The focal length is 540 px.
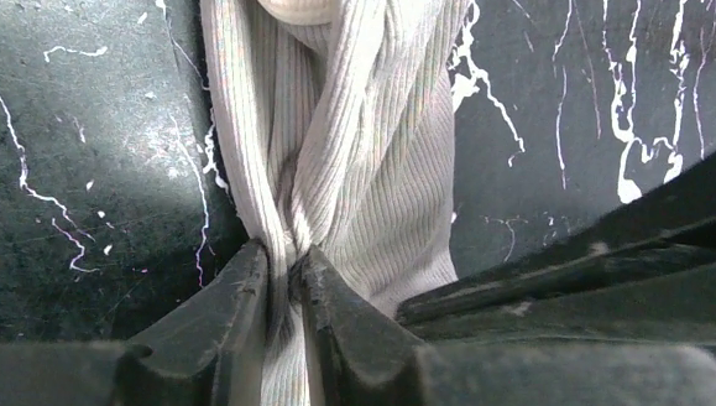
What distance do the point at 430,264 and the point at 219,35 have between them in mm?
104

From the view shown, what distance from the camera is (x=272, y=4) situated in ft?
0.400

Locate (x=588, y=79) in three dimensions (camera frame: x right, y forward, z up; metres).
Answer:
(0.096, 0.237, 0.052)

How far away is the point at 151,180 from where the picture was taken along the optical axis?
0.126 meters

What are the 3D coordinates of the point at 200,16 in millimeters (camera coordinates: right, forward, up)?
(-38, 123, 45)

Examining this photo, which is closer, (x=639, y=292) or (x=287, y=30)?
(x=639, y=292)

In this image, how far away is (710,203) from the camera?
0.364 ft

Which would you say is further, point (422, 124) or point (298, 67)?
point (422, 124)

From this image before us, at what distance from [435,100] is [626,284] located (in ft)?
0.253

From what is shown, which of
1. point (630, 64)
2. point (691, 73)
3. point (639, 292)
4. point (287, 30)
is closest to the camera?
point (639, 292)

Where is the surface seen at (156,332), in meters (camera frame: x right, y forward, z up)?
(-0.032, 0.081, -0.020)

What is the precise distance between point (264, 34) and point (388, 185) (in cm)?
5.8

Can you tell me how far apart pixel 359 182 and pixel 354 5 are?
5.0 cm

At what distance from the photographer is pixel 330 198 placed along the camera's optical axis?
143 millimetres

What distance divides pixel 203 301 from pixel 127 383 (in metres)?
0.063

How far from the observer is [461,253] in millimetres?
212

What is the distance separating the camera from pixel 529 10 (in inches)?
7.89

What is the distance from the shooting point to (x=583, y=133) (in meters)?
0.244

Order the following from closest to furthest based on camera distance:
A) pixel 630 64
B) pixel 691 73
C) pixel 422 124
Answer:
pixel 422 124 → pixel 630 64 → pixel 691 73

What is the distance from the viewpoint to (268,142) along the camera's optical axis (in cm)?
14.1

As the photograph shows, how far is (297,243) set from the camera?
5.61 inches

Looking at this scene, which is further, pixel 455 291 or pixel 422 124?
pixel 422 124

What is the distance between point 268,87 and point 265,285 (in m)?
0.051
